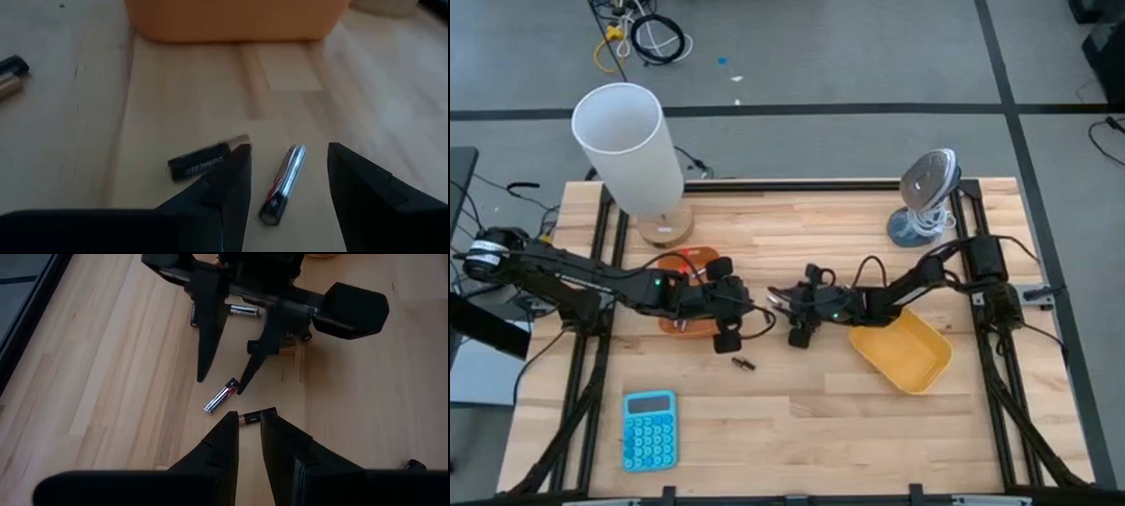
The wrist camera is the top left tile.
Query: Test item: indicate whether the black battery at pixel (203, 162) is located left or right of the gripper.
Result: Left.
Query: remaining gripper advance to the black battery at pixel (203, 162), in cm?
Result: 1.3 centimeters.
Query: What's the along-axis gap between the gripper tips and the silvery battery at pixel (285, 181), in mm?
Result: 11 millimeters.
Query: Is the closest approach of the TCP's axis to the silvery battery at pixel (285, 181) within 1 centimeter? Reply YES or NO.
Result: NO.
